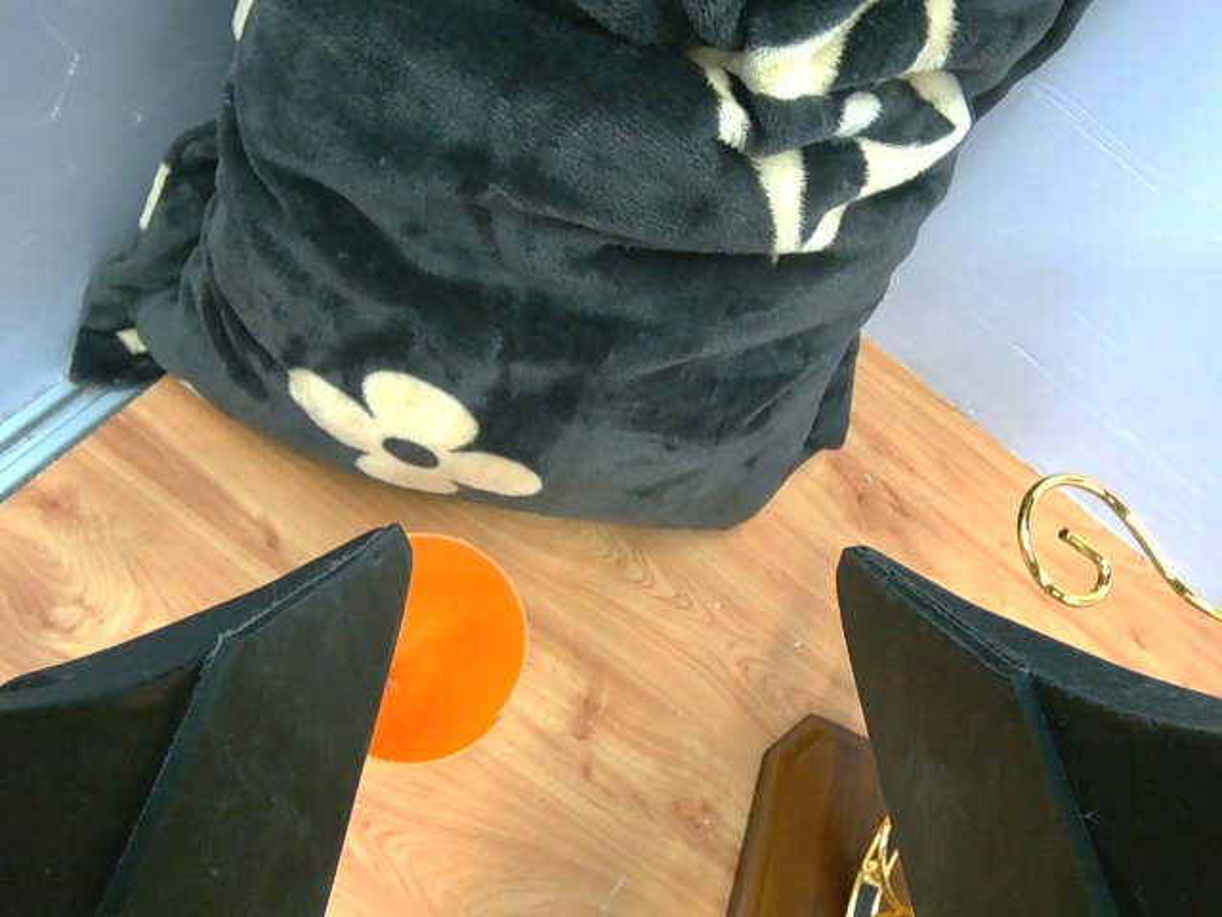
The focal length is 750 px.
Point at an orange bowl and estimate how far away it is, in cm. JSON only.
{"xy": [461, 650], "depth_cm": 29.9}
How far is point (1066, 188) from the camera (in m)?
0.499
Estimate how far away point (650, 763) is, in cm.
44.8
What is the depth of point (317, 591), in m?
0.109
